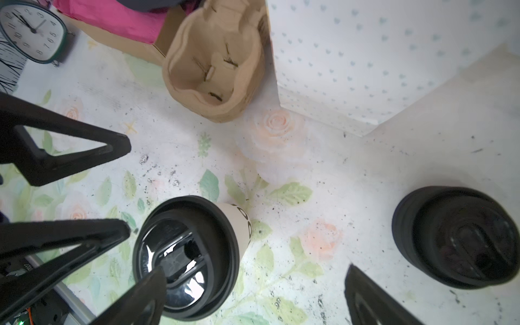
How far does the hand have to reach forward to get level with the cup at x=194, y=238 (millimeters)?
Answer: 33 millimetres
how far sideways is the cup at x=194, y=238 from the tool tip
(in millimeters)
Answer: 41 millimetres to the left
